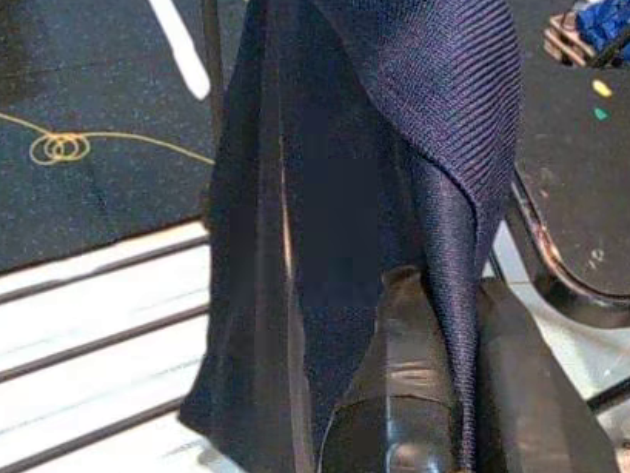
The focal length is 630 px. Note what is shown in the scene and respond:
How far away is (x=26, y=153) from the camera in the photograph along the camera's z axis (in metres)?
1.06

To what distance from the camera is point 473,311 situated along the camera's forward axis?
0.259 feet

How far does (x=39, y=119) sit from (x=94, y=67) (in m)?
0.16

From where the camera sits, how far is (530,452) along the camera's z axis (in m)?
0.06

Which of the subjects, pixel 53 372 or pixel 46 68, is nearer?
pixel 53 372

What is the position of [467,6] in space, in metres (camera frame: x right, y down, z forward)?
(0.023, -0.034, 0.089)

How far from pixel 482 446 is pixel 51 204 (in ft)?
3.35

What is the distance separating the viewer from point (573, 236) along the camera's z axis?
52.3 centimetres

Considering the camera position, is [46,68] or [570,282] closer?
[570,282]

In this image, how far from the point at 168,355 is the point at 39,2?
86.7 centimetres

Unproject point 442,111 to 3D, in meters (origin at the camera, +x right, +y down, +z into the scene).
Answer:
(0.019, -0.018, 0.089)

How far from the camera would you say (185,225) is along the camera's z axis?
3.262ft

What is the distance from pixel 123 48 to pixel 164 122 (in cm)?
22.5

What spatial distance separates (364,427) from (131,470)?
0.75m

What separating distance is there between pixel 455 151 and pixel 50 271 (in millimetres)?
930

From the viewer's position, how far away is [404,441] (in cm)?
6.2

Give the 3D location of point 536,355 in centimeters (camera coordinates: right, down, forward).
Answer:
(2.7, 1.4, 7.3)

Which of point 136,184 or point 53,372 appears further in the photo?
point 136,184

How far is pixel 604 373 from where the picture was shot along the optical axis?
869 mm

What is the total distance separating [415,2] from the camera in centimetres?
9.4

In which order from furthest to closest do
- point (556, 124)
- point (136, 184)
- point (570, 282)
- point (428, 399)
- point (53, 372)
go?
point (136, 184)
point (53, 372)
point (556, 124)
point (570, 282)
point (428, 399)

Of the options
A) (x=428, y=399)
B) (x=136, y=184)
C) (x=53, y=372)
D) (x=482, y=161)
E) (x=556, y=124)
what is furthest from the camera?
(x=136, y=184)

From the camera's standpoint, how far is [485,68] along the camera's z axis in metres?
0.09
